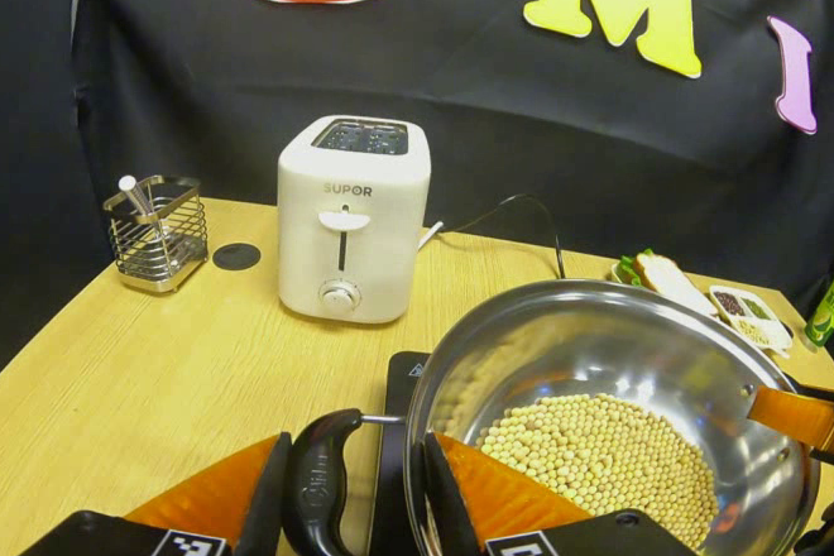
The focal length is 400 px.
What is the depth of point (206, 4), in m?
0.422
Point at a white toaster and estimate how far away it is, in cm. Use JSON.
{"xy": [353, 164], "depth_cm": 27.8}
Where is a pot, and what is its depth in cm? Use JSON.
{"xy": [566, 335], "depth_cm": 21.7}
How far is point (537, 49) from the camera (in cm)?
47.4
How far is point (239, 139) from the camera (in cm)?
54.7
